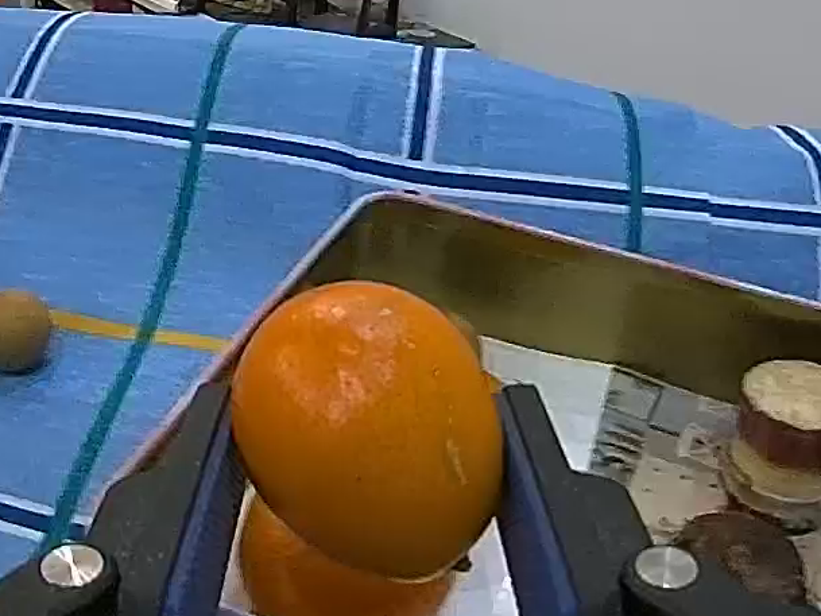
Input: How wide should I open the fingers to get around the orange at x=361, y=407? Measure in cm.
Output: approx. 4.0 centimeters
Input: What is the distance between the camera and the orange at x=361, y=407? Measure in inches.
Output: approx. 3.9 inches
